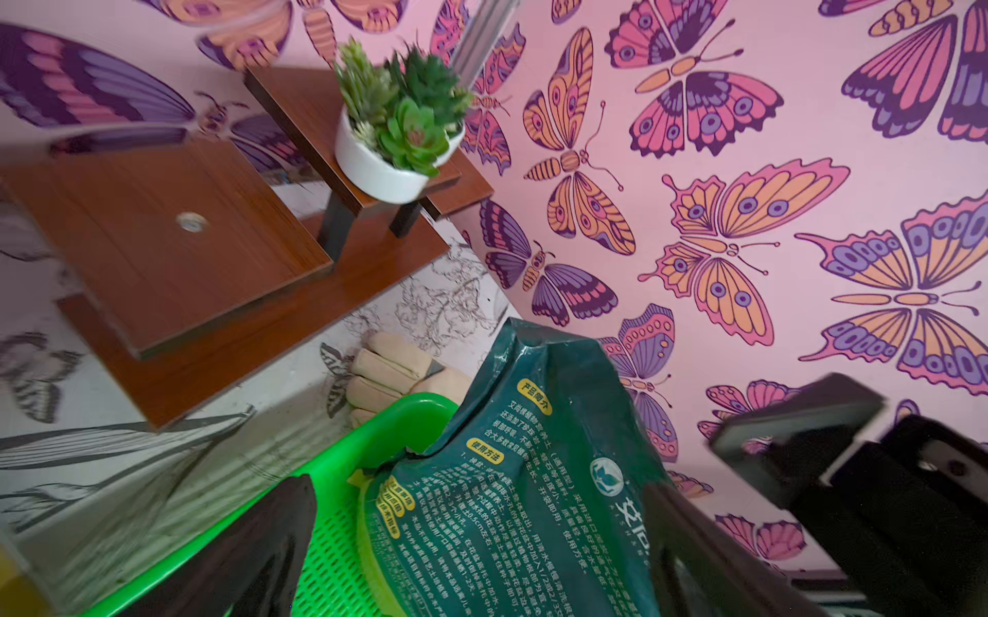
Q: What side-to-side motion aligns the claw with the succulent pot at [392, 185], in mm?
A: 65 mm left
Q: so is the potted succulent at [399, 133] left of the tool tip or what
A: Yep
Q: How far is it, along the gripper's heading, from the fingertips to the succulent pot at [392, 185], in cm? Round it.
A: ~21 cm
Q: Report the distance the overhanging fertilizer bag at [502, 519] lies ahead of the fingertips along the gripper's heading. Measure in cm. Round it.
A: ~8 cm
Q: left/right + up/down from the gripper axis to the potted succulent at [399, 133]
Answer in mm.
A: 55 mm left, then 78 mm up
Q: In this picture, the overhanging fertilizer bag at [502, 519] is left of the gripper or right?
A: Right
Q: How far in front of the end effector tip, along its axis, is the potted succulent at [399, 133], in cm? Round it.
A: ~20 cm
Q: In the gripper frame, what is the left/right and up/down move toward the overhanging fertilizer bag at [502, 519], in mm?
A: 16 mm right, then 137 mm down
